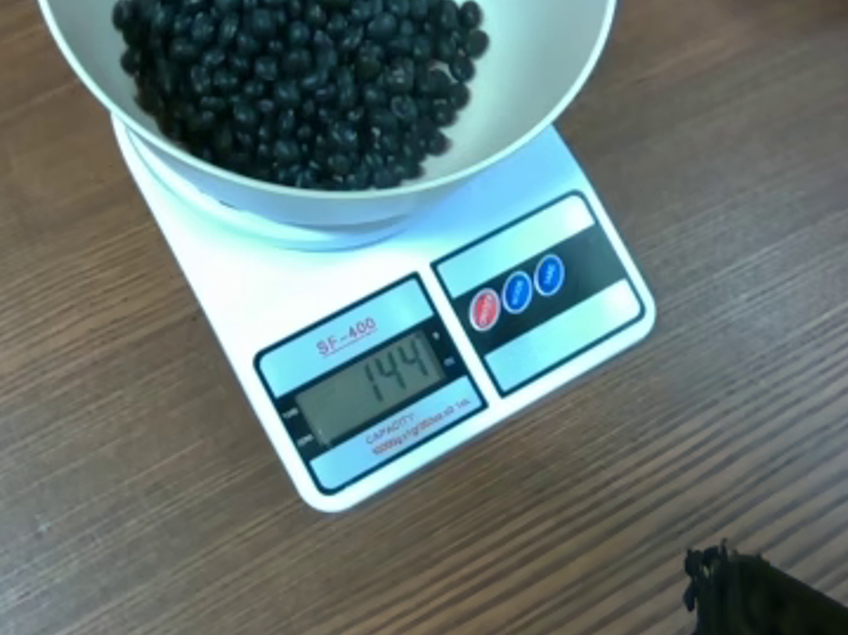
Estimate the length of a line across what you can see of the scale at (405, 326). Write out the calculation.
True size ≈ 15.0 cm
Edges: (213, 324), (561, 139)
Size in pixels = √((561 - 213)² + (324 - 139)²) = 394 px
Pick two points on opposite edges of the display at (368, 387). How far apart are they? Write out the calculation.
True size ≈ 5.0 cm
Edges: (310, 422), (430, 351)
Size in pixels = √((430 - 310)² + (422 - 351)²) = 139 px
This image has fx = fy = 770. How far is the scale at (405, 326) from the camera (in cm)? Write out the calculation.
Distance from the camera = focal length × true size / size in pixels = 770 × 15.0 / 394 = 29.3 cm
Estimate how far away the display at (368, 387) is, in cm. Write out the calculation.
Distance from the camera = focal length × true size / size in pixels = 770 × 5.0 / 139 = 27.7 cm
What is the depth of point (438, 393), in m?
0.275
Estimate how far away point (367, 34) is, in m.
0.261
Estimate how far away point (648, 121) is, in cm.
33.0
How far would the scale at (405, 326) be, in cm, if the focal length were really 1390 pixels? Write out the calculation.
Distance from the camera = focal length × true size / size in pixels = 1390 × 15.0 / 394 = 52.9 cm
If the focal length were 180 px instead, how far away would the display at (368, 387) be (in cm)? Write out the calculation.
Distance from the camera = focal length × true size / size in pixels = 180 × 5.0 / 139 = 6.5 cm
